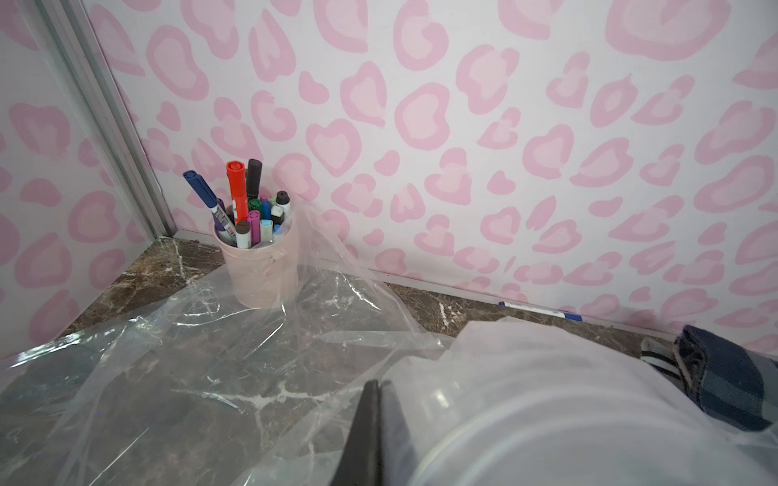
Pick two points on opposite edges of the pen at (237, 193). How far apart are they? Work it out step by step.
True size ~ 6.3 cm
Opposite edges: (234, 160), (240, 220)
Apparent size = sqrt((240 - 234)**2 + (220 - 160)**2) = 60 px
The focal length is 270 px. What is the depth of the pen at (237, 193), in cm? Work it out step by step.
Distance = focal length * true size / apparent size = 270 * 6.3 / 60 = 28.4 cm
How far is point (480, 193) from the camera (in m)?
0.38
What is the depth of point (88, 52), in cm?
31.4
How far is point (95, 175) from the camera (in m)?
0.37
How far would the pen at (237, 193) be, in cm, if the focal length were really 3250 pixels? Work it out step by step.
Distance = focal length * true size / apparent size = 3250 * 6.3 / 60 = 341.2 cm
